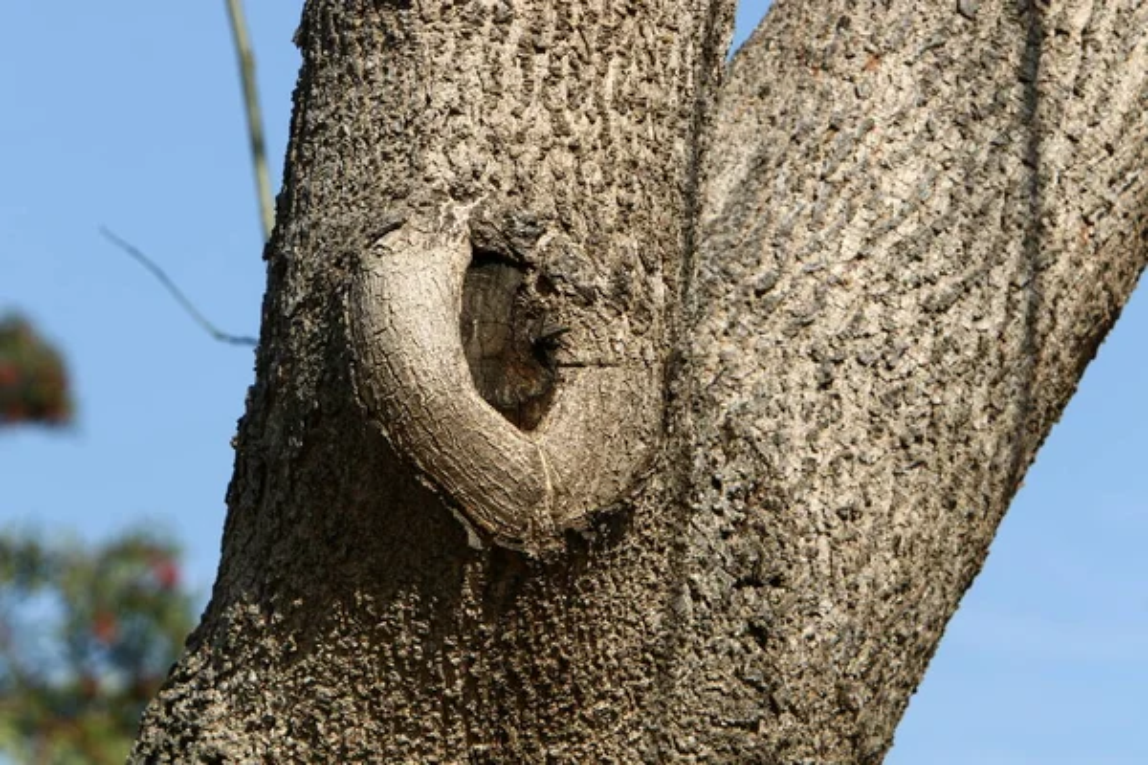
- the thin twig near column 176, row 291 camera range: 1.9 metres
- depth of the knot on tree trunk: 1.3 metres
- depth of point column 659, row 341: 1.3 metres
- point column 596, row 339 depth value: 1.3 metres
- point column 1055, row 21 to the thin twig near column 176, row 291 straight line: 0.8 metres
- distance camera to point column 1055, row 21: 1.5 metres
